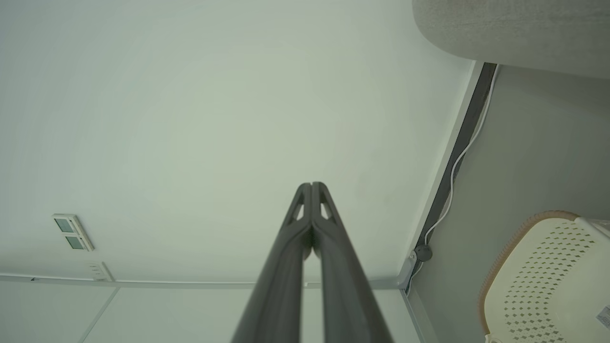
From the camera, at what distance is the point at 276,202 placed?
2.282 ft

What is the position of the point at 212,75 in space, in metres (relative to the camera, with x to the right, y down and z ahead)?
(-0.199, -0.206, 0.512)

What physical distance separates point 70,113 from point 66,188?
0.244 meters

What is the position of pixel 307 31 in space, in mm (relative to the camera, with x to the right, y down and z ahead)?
(7, -283, 479)

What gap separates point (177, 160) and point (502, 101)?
77.8 centimetres

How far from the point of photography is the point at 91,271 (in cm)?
81.8

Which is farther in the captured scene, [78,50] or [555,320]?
[78,50]

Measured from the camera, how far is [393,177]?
2.182ft

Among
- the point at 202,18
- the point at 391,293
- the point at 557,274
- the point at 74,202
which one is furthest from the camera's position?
the point at 391,293

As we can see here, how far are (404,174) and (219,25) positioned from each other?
573 mm

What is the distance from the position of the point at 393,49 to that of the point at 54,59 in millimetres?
728

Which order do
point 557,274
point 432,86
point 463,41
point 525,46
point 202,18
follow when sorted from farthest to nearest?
point 432,86, point 202,18, point 557,274, point 463,41, point 525,46

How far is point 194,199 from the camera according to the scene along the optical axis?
0.675 metres

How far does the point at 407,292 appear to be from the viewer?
0.857m

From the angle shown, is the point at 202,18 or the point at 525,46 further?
the point at 202,18

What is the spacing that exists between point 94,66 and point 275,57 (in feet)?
1.275

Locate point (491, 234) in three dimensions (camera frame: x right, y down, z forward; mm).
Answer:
(429, 146, 529)

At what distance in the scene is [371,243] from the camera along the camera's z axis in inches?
31.23

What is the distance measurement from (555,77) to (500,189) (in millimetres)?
235

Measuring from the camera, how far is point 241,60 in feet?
1.638

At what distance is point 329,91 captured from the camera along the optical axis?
21.33 inches

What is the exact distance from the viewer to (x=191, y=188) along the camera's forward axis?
65.6 centimetres

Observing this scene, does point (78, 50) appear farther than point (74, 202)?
No
